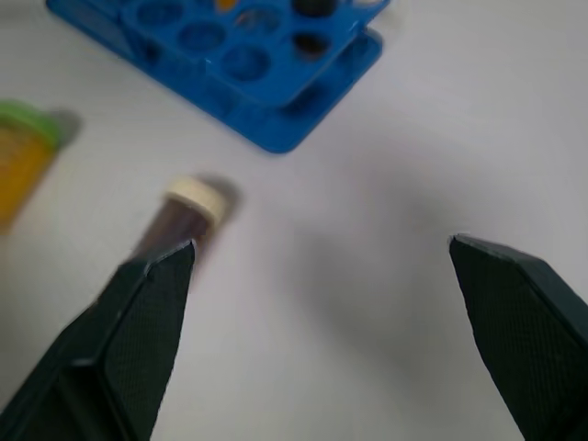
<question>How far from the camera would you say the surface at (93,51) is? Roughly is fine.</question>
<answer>269 mm</answer>
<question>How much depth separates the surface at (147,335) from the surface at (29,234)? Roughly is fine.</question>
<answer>140 mm</answer>
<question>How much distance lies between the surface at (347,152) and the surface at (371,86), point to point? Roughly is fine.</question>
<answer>60 mm</answer>
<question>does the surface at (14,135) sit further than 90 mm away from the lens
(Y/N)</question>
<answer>Y</answer>
